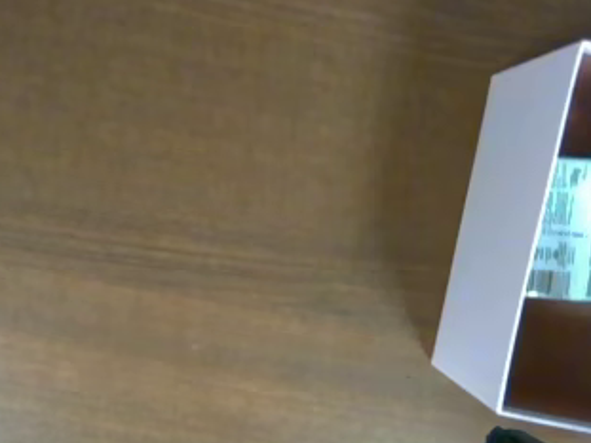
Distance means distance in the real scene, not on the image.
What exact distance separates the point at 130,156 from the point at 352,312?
177 millimetres

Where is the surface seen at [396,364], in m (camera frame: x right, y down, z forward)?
(0.065, 0.095, 0.420)

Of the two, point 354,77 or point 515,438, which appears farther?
point 354,77

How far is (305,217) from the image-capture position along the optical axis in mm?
407

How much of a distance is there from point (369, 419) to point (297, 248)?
12.5 cm

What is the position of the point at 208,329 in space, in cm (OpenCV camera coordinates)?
(-5.8, 7.1, 40.1)

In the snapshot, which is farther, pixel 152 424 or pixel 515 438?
pixel 152 424

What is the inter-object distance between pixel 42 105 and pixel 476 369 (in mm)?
305

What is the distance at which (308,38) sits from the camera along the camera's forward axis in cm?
40.2

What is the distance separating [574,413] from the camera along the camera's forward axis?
1.224 ft

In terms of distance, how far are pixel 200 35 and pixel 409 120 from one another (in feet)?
0.472

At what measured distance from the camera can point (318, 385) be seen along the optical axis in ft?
1.356

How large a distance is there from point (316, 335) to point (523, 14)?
0.795 feet

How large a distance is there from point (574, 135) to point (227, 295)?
9.59 inches

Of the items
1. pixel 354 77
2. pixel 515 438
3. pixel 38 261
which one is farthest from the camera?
pixel 354 77

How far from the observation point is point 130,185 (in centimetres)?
38.9

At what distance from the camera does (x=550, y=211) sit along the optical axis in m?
0.398

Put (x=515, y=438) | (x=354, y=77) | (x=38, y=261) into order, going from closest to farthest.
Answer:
1. (x=515, y=438)
2. (x=38, y=261)
3. (x=354, y=77)

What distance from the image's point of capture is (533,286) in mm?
401

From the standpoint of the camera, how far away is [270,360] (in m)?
0.408

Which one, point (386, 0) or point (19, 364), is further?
point (386, 0)

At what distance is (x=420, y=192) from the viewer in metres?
0.417

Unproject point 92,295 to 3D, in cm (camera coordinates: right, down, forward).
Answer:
(-13.3, 4.8, 38.9)
